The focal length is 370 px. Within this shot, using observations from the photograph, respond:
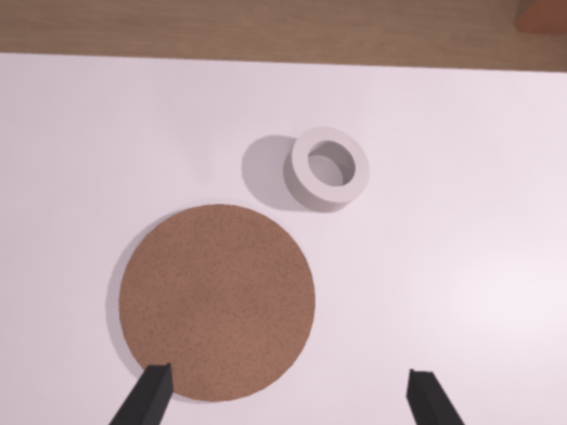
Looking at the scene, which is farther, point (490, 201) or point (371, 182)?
point (490, 201)

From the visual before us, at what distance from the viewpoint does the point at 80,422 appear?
0.541 ft

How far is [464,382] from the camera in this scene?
0.22 meters

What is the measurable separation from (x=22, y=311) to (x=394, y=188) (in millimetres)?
226

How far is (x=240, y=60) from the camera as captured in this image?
4.042 feet

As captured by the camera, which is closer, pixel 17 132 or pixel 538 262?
pixel 17 132

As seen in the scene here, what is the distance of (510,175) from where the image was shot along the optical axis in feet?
0.98

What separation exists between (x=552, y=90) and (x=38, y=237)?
440 millimetres

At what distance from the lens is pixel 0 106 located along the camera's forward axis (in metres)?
0.20

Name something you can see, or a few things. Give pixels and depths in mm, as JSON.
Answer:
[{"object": "coaster", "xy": [218, 301], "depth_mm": 196}]

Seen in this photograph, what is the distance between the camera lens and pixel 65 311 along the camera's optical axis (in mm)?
178

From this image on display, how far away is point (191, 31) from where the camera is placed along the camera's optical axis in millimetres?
1215

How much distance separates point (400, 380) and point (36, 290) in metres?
0.20

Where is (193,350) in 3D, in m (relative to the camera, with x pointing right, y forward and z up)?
(-0.044, 0.184, -0.068)

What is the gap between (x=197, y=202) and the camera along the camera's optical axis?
0.22 metres

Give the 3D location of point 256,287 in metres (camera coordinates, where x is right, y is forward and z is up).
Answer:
(-0.015, 0.204, -0.041)

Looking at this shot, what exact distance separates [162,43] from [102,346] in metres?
1.18
